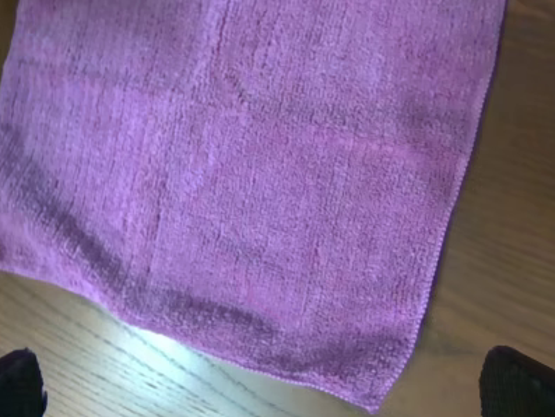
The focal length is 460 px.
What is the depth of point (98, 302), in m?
0.286
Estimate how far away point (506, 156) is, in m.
0.243
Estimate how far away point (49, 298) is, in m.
0.310
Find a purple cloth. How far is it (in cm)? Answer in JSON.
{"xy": [235, 121], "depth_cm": 27.3}
